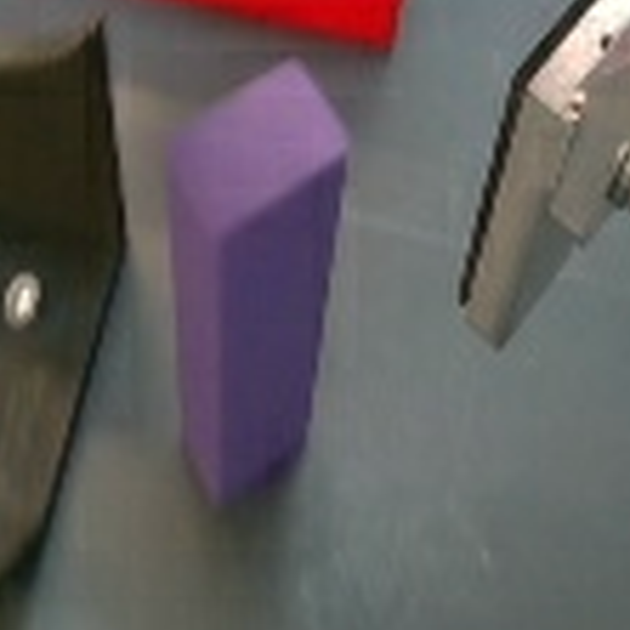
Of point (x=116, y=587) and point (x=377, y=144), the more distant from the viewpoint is point (x=377, y=144).
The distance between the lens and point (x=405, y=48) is 0.321 meters.
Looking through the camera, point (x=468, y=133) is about 0.308 meters away.
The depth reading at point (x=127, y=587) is 0.237 meters.
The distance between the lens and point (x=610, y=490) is 0.261 meters.
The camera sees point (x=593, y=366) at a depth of 0.277 meters.
